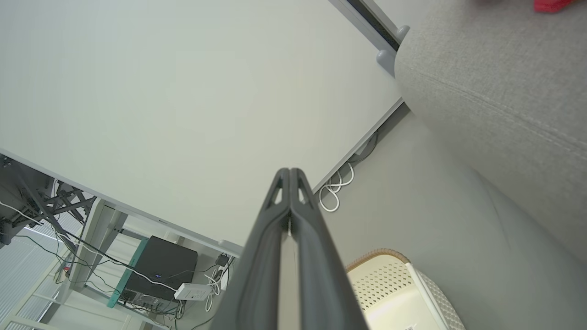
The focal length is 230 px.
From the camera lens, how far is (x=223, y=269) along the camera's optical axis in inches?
55.63

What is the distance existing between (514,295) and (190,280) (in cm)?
220.7

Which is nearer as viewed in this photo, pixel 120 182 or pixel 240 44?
pixel 240 44

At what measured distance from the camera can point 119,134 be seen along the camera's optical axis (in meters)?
0.704

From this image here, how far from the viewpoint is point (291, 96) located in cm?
68.8

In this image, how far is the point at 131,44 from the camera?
0.576 metres

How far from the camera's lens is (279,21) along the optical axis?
582 millimetres

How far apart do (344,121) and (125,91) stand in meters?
0.673

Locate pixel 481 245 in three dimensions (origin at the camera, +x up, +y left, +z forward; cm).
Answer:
(-16.0, -37.7, 43.0)

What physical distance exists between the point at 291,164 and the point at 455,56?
0.604 m

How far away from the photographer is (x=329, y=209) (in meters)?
0.872

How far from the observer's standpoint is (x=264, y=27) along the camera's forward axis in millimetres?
586

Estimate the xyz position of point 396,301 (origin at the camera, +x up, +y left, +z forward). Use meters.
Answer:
(-0.305, -0.233, 0.489)

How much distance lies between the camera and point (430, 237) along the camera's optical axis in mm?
520

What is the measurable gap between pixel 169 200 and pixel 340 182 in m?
0.669

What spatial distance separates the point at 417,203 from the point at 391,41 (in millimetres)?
467

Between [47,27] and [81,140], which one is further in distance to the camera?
[81,140]

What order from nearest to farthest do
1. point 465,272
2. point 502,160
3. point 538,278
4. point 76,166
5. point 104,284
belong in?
point 502,160, point 538,278, point 465,272, point 76,166, point 104,284

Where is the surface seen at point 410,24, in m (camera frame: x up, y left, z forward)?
(0.395, -0.333, 0.612)

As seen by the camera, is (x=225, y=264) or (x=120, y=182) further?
(x=225, y=264)

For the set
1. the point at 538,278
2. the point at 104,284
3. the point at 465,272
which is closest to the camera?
the point at 538,278

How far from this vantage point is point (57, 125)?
2.202 feet

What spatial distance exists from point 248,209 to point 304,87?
529mm
